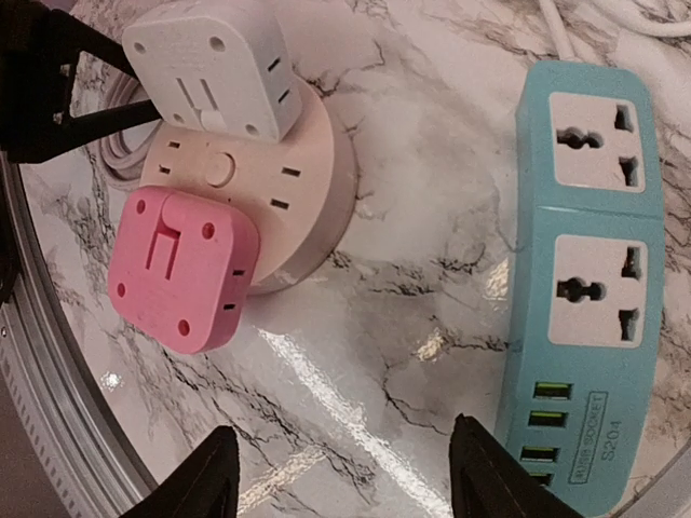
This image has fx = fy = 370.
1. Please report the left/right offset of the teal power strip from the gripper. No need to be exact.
7 centimeters to the right
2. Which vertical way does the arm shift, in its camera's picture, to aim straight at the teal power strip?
up
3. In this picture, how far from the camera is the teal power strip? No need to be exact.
9 centimeters
